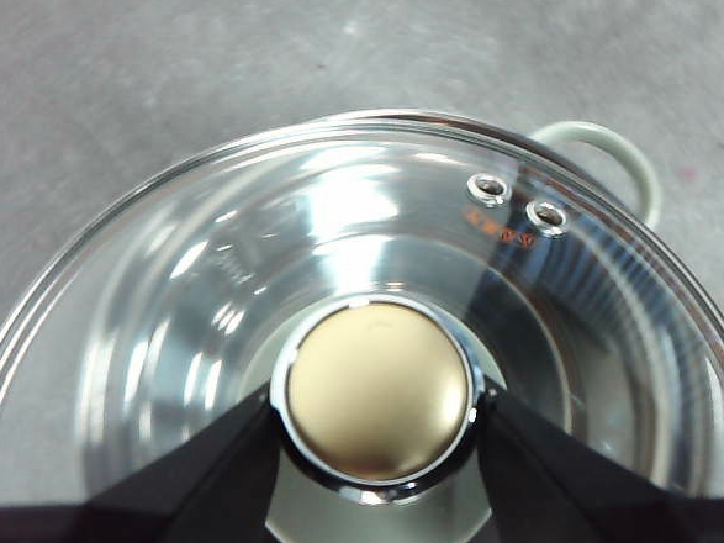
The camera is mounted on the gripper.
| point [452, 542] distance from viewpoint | 12.3 cm. |
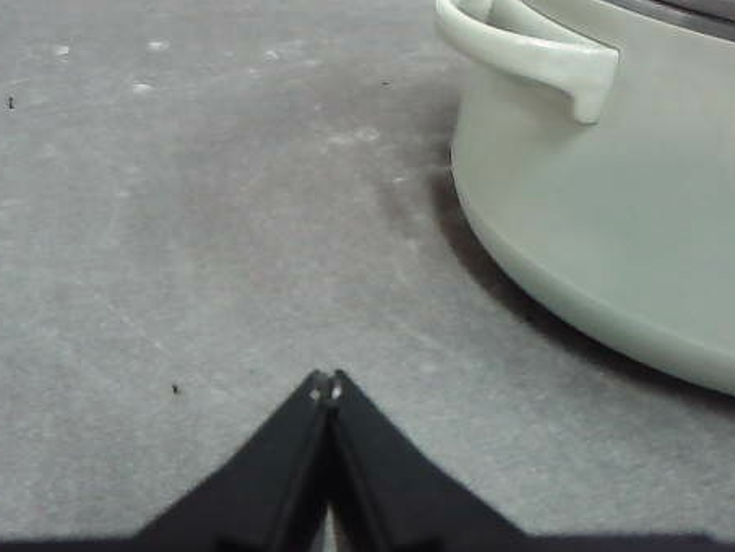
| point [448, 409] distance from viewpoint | 27.0 cm. |
